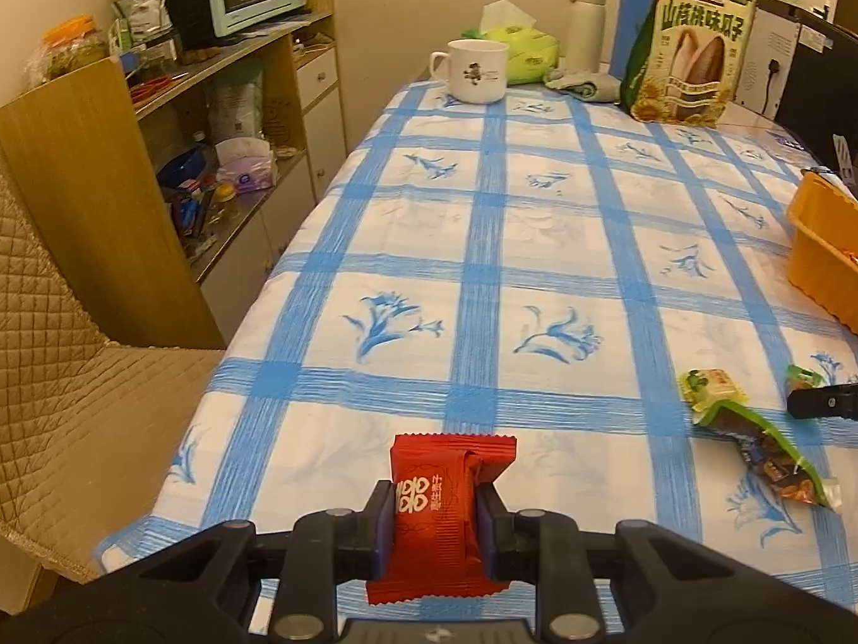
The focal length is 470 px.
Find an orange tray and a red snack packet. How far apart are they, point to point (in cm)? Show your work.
Orange tray: at (826, 232), depth ≈ 39.5 cm
Red snack packet: at (437, 472), depth ≈ 13.2 cm
Offset across the image ≈ 50.1 cm
Depth offset = 39.5 - 13.2 = 26.3 cm
Distance = √(offset across the image² + depth offset²) = √(50.1² + 26.3²) = 56.6 cm
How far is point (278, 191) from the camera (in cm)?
105.2
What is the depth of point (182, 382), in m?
0.682
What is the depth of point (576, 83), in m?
0.584
